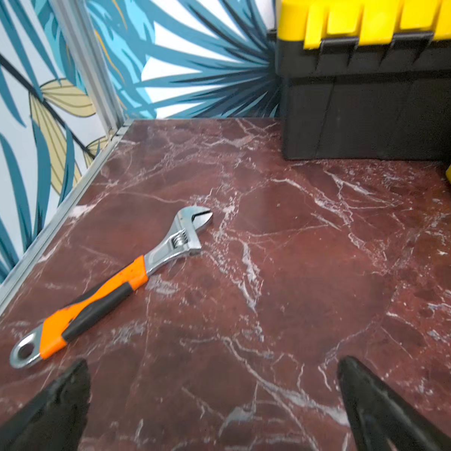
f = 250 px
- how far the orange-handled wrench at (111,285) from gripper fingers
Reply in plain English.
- The straight-line distance between the gripper tips and the orange-handled wrench at (111,285) is 158 mm.
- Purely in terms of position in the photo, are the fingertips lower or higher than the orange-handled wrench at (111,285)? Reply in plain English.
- In the photo, the fingertips appear lower than the orange-handled wrench at (111,285).
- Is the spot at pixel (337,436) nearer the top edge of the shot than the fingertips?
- No.
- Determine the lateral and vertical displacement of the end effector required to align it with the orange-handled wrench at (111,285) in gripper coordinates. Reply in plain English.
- In the gripper's own frame, pointing the fingers straight at the orange-handled wrench at (111,285) calls for a shift of 91 mm left and 58 mm down.
